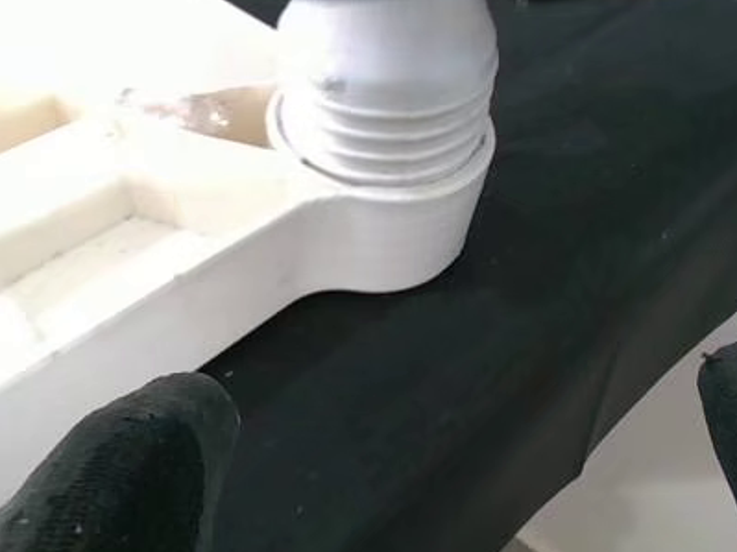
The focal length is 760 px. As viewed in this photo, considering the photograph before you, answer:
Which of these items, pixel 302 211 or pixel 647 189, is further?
pixel 647 189

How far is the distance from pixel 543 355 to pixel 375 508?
73mm

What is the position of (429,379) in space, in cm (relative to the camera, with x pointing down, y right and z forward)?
(2.9, 1.7, 21.2)

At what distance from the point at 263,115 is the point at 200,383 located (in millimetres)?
142

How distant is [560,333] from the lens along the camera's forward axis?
0.756ft

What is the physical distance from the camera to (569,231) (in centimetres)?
25.3

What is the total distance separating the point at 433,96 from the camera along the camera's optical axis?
17.9 cm

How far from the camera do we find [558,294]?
237 millimetres

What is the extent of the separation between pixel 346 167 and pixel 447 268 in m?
0.059

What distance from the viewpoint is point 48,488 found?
0.232 feet

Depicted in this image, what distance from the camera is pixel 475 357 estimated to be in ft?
0.718

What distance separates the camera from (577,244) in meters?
0.250

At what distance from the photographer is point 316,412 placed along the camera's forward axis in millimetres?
201

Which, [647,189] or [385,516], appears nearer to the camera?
[385,516]

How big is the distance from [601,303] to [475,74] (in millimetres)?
96

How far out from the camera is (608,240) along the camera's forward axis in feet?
0.825

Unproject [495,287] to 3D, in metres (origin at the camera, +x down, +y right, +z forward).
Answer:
(0.004, 0.040, 0.236)

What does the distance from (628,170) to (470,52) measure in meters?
0.119

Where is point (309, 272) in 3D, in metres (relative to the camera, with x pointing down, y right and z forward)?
(-0.001, -0.017, 0.216)

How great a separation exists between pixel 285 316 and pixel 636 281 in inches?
4.67
